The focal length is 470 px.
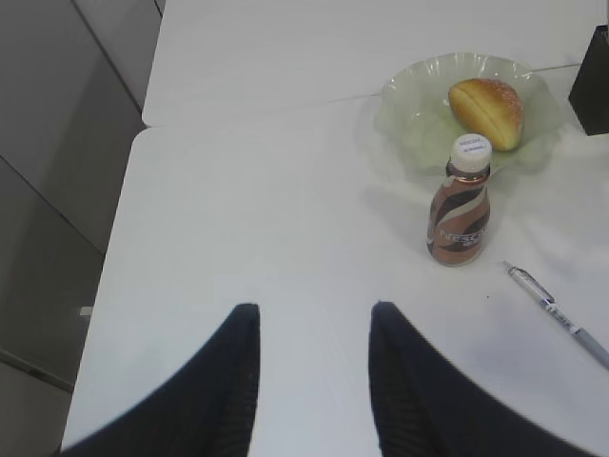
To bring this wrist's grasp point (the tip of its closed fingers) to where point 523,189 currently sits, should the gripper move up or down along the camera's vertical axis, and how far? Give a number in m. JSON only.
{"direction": "up", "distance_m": 0.059}

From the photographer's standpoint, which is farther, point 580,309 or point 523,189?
point 523,189

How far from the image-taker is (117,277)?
0.574 m

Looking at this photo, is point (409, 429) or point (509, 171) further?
point (509, 171)

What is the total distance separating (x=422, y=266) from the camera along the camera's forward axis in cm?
51.7

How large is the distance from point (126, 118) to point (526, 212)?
1.242 metres

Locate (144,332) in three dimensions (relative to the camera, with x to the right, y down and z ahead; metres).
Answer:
(-0.180, 0.134, 0.525)

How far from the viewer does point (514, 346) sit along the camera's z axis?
0.454m

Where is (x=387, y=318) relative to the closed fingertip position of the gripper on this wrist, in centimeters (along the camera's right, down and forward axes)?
(1.7, -0.8, -1.3)

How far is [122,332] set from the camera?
530 millimetres

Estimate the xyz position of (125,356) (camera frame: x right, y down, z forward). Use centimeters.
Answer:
(-19.6, 15.6, 51.3)

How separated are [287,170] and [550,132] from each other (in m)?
0.318

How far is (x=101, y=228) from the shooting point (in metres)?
1.374

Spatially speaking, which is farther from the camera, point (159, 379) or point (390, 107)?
point (390, 107)

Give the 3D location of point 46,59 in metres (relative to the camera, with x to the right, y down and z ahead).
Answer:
(-0.608, -0.360, 1.108)

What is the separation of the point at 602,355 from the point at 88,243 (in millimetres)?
1242

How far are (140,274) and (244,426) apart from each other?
0.510m

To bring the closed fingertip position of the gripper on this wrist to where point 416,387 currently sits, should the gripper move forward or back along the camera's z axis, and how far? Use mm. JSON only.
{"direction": "back", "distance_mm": 40}

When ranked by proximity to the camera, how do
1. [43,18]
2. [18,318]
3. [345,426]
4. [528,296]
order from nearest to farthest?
[345,426] < [528,296] < [18,318] < [43,18]

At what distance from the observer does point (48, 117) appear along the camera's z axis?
3.699ft

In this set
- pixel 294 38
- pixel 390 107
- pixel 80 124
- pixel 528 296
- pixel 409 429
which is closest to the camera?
pixel 409 429

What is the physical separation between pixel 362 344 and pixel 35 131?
3.196 ft

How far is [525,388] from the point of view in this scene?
1.415 ft

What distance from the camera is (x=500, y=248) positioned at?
1.693ft

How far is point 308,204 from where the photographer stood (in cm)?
59.1

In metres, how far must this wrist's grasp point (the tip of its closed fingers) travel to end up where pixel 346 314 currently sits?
0.388

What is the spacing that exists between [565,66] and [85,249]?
47.38 inches
